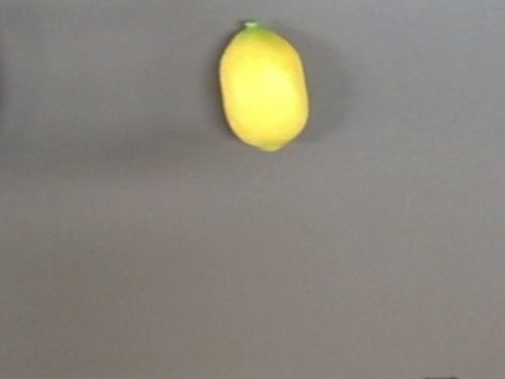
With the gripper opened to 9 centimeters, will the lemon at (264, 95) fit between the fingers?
yep

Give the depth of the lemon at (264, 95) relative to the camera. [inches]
20.2 inches

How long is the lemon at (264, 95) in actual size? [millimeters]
94 millimeters

